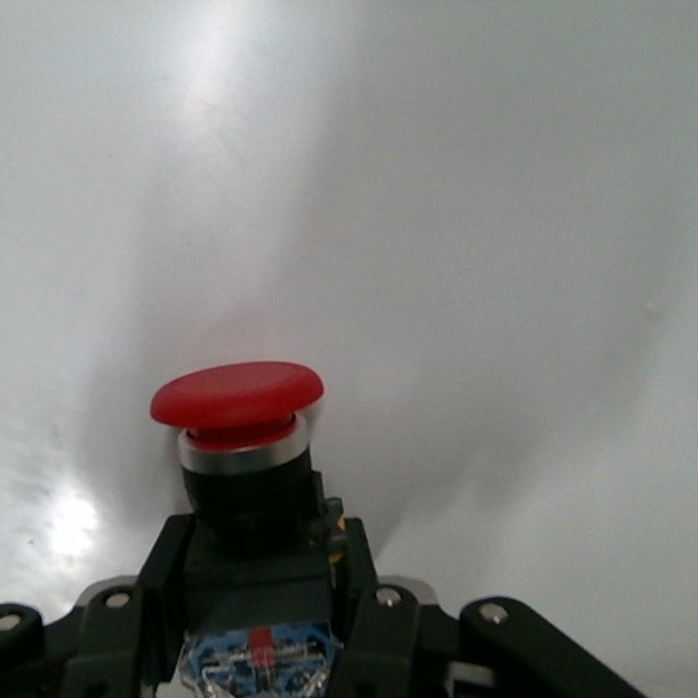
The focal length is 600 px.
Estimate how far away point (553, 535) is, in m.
0.169
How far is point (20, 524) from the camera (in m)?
0.158
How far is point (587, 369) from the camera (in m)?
0.161
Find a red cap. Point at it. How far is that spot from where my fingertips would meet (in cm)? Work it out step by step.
Where the fingertips would meet: at (264, 547), depth ≈ 16.4 cm
Red cap: at (233, 406), depth ≈ 12.4 cm
Forward = object depth − fingertip depth = 12.4 − 16.4 = -4.0 cm
Right of the fingertips ≈ -0.4 cm
Down from the fingertips ≈ -4.4 cm
Distance = √(forward² + right² + down²) = √((-4.0)² + (-0.4)² + (-4.4)²) = 6.0 cm
